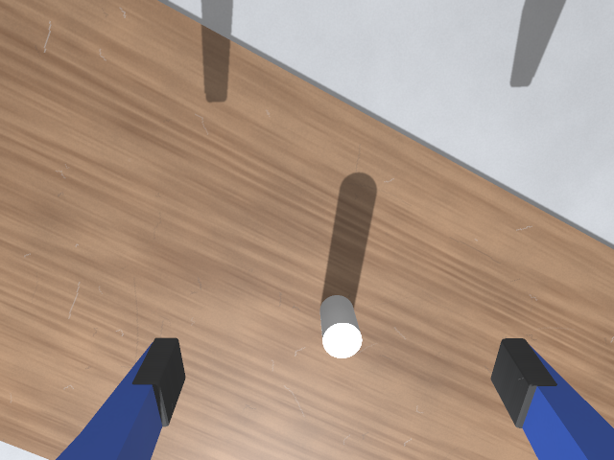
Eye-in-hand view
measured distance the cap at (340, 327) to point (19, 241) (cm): 14.6
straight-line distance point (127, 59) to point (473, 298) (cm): 18.1
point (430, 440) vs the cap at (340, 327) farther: point (430, 440)
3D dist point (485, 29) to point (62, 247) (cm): 20.1
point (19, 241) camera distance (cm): 17.4
